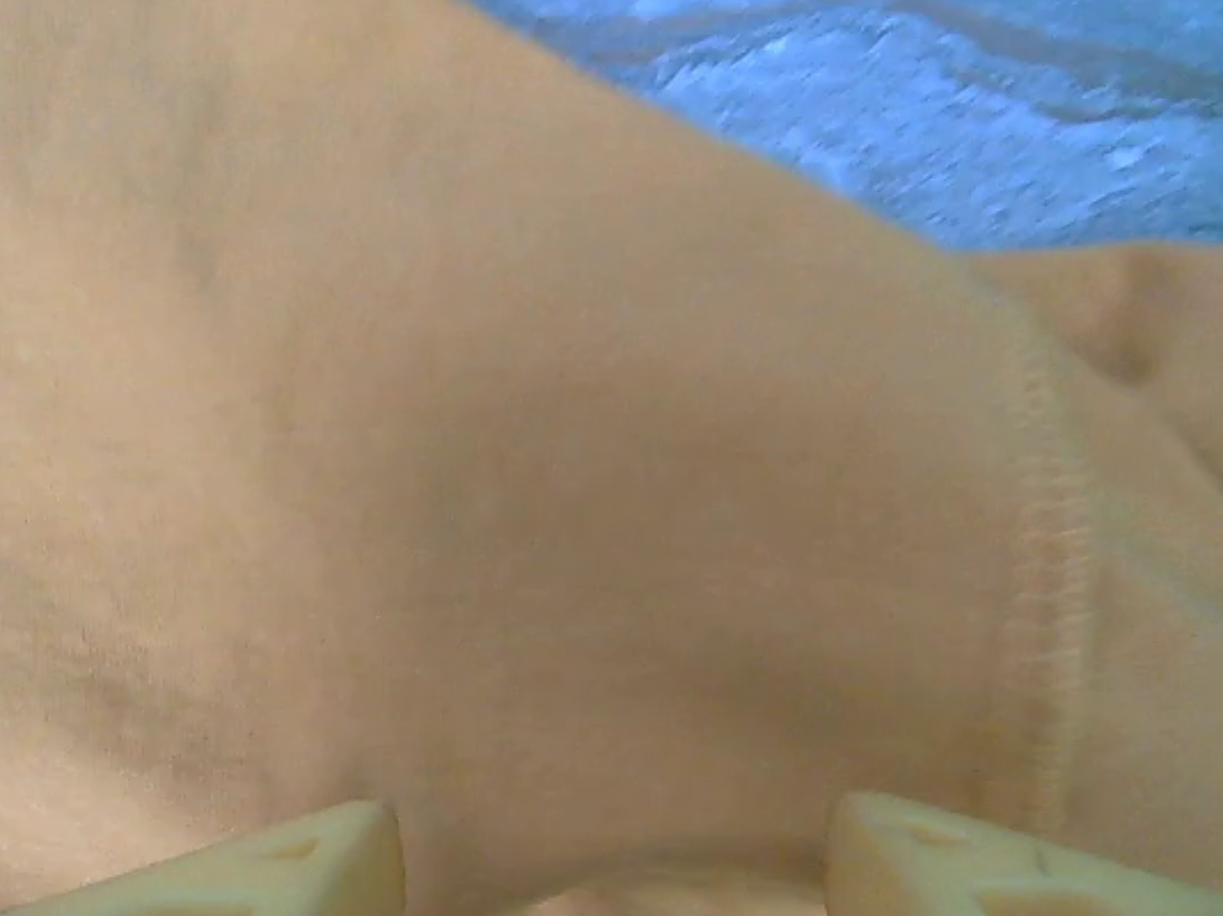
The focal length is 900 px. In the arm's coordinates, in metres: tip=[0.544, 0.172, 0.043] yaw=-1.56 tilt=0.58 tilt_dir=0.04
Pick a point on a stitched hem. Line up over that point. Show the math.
Stitched hem: at (1038, 697)
Going straight down, the gripper lands at: (618, 803)
Gap right in the picture ≈ 0.052 m
Gap up in the picture ≈ 0.012 m
Picture right, in the arm's axes = (cos(yaw), sin(yaw)) = (cos(-1.56), sin(-1.56)) = (0.011, -1.000)
Picture up, in the arm's axes = (-sin(yaw), cos(yaw)) = (1.000, 0.011)
Move = gap right × picture right + gap up × picture up = 0.052 × (0.011, -1.000) + 0.012 × (1.000, 0.011) = (0.013, -0.052) m
Goal = tip + move = (0.544, 0.172) + (0.013, -0.052) = (0.557, 0.120) m
Distance to move = √(0.013² + (-0.052)²) = 0.054 m
Lined up before moving (within 0.02 m)? 0.054 ≥ 0.02, so no
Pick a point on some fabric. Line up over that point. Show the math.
Fabric: at (376, 415)
Going straight down, the gripper lands at: (618, 803)
Gap right in the picture ≈ -0.030 m
Gap up in the picture ≈ 0.051 m
Picture right, in the arm's axes = (cos(yaw), sin(yaw)) = (cos(-1.56), sin(-1.56)) = (0.011, -1.000)
Picture up, in the arm's axes = (-sin(yaw), cos(yaw)) = (1.000, 0.011)
Move = gap right × picture right + gap up × picture up = -0.030 × (0.011, -1.000) + 0.051 × (1.000, 0.011) = (0.051, 0.031) m
Goal = tip + move = (0.544, 0.172) + (0.051, 0.031) = (0.595, 0.203) m
Distance to move = √(0.051² + 0.031²) = 0.060 m
Lined up before moving (within 0.02 m)? 0.060 ≥ 0.02, so no
